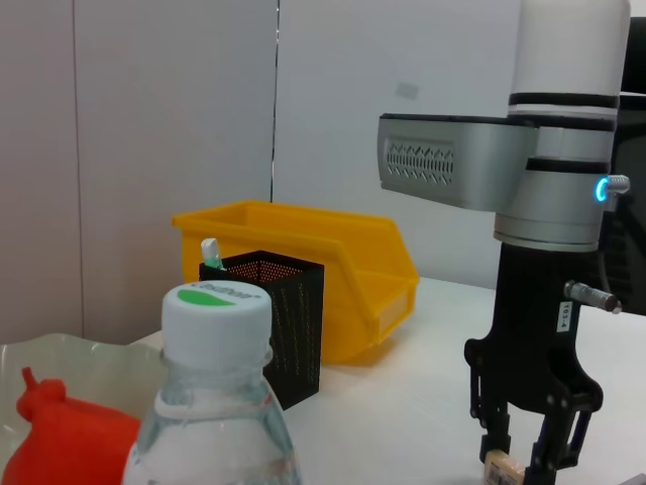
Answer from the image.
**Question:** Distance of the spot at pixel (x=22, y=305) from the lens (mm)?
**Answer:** Approx. 539 mm

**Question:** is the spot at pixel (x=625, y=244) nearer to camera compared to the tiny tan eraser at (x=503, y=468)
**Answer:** No

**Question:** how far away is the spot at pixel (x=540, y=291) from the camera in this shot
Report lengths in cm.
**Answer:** Approx. 30.6 cm

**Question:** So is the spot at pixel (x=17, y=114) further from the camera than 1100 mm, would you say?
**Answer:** No

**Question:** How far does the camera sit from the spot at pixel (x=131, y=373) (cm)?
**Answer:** Approx. 44.3 cm

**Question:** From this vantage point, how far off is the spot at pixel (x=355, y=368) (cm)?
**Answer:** Approx. 56.1 cm

